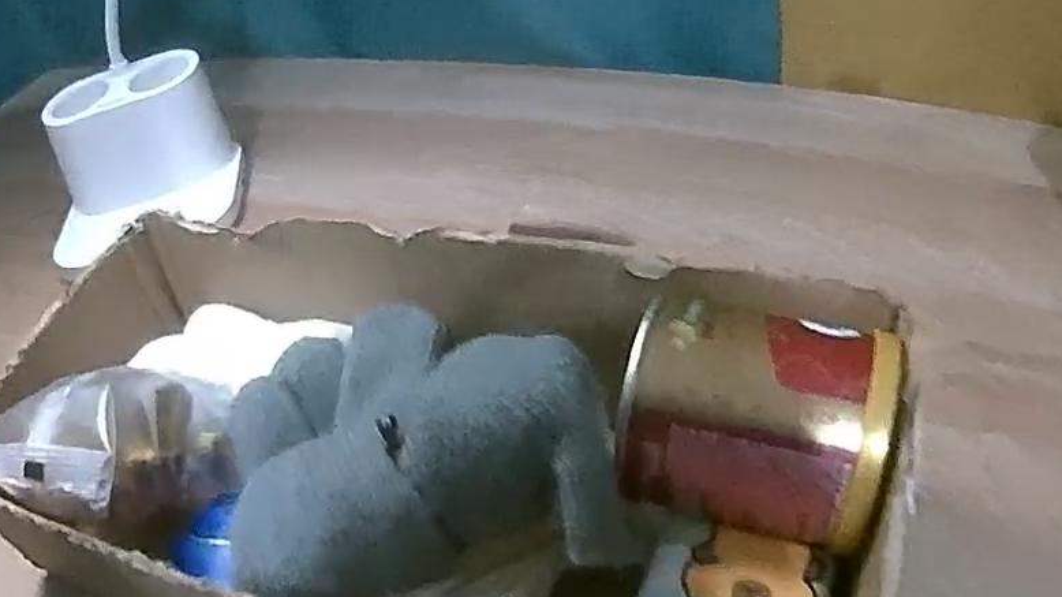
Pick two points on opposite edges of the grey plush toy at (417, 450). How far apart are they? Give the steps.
Physical size ~ 9.0 cm
Endpoints: (243, 485), (604, 414)
Size in the image = sqrt((604 - 243)**2 + (485 - 414)**2) = 368 px
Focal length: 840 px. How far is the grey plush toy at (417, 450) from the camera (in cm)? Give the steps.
Distance from the camera = focal length * physical size / size in the image = 840 * 9.0 / 368 = 20.5 cm
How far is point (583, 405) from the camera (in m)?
0.194
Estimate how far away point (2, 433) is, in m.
0.205
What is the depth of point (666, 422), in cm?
18.9
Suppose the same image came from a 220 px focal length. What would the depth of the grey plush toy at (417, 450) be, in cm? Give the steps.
Distance from the camera = focal length * physical size / size in the image = 220 * 9.0 / 368 = 5.4 cm
